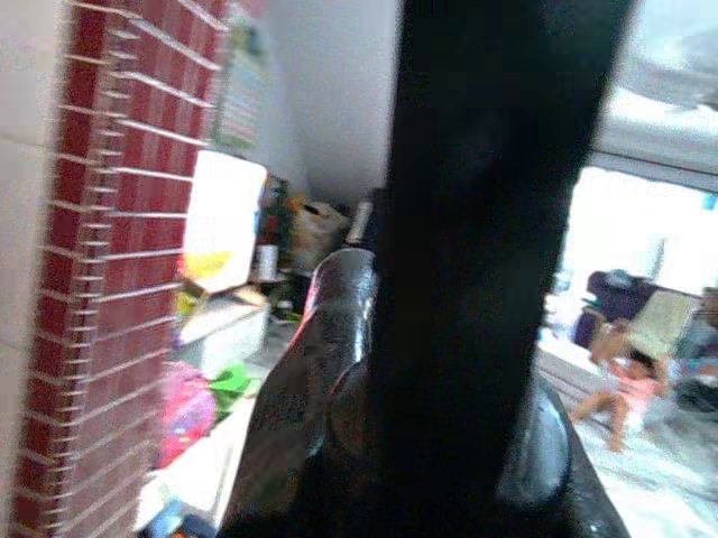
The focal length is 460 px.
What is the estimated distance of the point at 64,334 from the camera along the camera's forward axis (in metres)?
0.433

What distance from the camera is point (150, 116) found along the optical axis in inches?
16.92

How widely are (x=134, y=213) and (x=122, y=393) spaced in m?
0.211

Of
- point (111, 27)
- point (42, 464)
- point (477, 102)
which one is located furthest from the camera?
point (42, 464)

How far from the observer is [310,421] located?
62 mm

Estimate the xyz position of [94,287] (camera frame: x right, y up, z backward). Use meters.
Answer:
(-0.251, -0.017, -0.426)

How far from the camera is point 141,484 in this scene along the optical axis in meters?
0.610

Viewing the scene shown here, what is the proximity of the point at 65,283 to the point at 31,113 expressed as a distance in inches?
6.08

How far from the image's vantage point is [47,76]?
39.7cm

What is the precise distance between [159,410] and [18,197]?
314mm

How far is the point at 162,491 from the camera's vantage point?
77.2 cm

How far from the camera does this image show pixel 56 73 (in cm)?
39.4

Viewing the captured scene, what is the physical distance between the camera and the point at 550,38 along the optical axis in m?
0.044

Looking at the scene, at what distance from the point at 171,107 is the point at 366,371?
0.468m

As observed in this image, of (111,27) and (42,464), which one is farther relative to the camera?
(42,464)

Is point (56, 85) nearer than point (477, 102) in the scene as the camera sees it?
No

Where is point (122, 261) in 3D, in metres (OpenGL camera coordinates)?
(-0.237, 0.007, -0.450)

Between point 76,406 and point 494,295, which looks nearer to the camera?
point 494,295

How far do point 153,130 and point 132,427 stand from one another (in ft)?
1.158

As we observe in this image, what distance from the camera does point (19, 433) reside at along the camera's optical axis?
472mm

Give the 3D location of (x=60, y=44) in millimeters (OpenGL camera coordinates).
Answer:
(-260, 194, -390)

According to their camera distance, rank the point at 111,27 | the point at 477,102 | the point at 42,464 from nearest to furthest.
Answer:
1. the point at 477,102
2. the point at 111,27
3. the point at 42,464

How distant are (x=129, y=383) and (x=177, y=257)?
0.154 m
